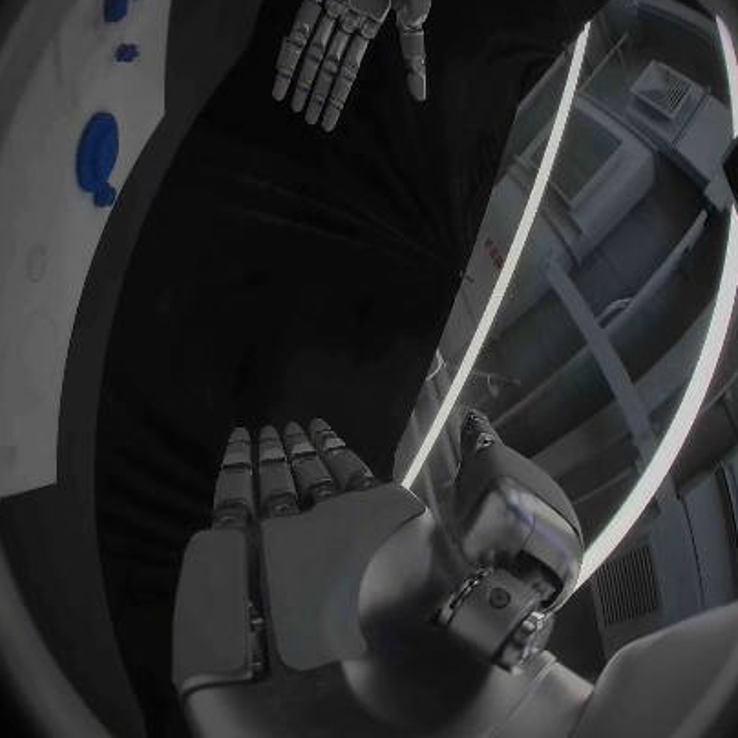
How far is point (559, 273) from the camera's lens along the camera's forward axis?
170.3 cm

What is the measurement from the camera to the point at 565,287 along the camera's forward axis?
1672mm

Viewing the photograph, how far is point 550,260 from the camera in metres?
1.75

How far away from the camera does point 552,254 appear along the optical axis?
1759 mm
